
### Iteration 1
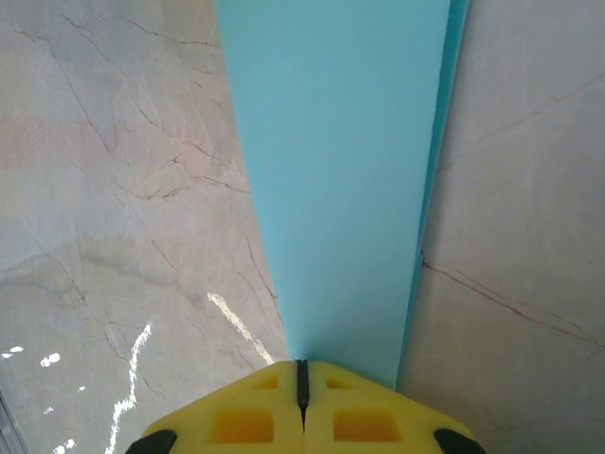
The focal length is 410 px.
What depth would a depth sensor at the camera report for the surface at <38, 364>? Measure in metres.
0.215

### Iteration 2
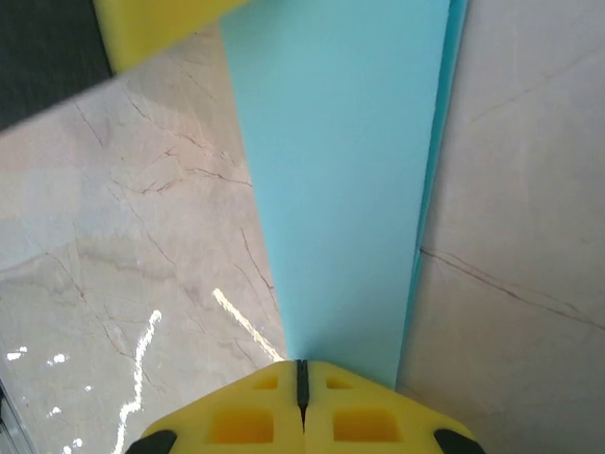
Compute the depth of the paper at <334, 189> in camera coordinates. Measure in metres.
0.082
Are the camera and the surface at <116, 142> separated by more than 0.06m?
Yes
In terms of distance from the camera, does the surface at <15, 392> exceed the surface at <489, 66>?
Yes
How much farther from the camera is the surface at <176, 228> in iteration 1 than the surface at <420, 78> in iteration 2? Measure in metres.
0.053
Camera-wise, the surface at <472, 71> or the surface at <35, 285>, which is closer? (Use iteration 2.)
surface at <472, 71>
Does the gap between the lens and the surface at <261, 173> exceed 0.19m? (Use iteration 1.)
No
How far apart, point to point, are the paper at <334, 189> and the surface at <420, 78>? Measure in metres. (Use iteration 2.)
0.026
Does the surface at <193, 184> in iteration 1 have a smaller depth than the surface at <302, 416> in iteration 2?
No
